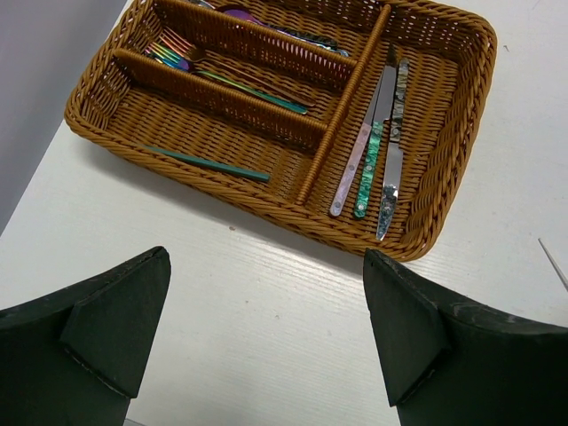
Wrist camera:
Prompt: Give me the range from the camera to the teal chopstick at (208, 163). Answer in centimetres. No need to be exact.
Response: About 39 cm.

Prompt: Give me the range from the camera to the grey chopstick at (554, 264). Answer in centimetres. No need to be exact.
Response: About 35 cm.

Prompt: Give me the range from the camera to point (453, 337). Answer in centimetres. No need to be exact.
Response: About 7 cm.

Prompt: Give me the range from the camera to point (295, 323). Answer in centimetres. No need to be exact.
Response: About 35 cm.

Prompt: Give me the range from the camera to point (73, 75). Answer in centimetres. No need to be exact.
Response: About 46 cm.

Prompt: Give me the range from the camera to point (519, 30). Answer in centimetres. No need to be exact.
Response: About 44 cm.

